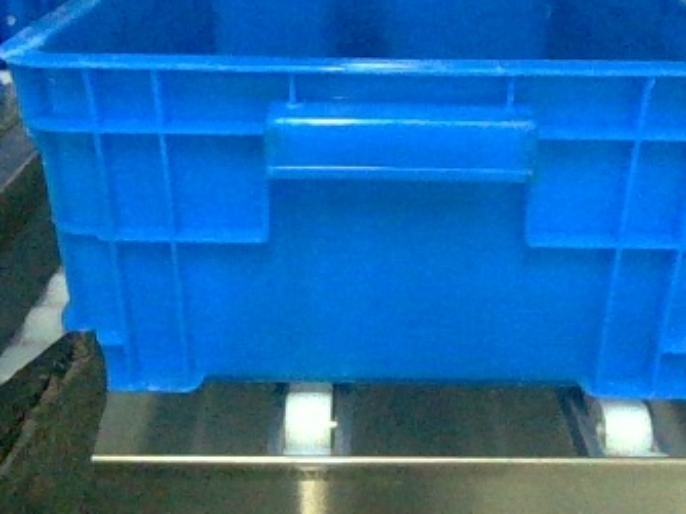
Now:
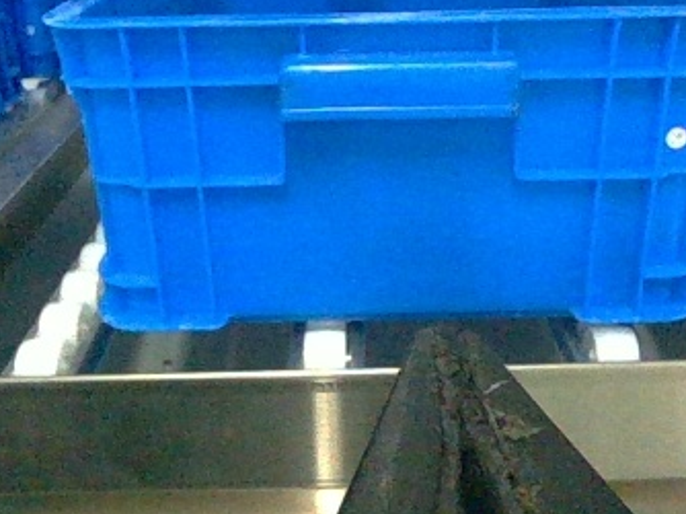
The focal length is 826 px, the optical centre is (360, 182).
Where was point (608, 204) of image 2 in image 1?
[628, 274]
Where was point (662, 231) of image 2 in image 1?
[685, 304]
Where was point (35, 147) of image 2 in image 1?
[6, 159]
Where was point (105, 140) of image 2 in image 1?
[68, 188]
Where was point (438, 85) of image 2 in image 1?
[444, 144]
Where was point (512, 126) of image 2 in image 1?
[525, 188]
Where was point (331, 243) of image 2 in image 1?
[319, 305]
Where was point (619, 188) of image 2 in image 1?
[640, 257]
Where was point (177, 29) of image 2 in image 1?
[149, 72]
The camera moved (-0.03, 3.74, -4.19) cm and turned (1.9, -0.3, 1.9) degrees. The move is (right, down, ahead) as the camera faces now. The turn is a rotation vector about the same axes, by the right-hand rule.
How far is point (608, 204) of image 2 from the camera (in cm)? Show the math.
In image 1: (628, 274)
Lens distortion: small
Without the rotation = (628, 274) rotated by (-1.9, 0.3, -1.9) degrees = (637, 293)
Shift in y = 293 − 204 = 89 px
Pixels from centre = 293 − 182 = 111 px
Depth = (focal length × move down − pixels from centre × move ahead) / shift = (826 × 3.74 − 111 × (-4.19)) / 89 = (3089.24 − (-465.09)) / 89 = 3554.33 / 89 = 39.9 cm
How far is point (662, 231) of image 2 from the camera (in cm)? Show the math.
In image 1: (685, 304)
Lens distortion: small
Without the rotation = (685, 304) rotated by (-1.9, 0.3, -1.9) degrees = (696, 321)
Shift in y = 321 − 231 = 90 px
Pixels from centre = 321 − 182 = 139 px
Depth = (focal length × move down − pixels from centre × move ahead) / shift = (826 × 3.74 − 139 × (-4.19)) / 90 = (3089.24 − (-582.41)) / 90 = 3671.65 / 90 = 40.8 cm
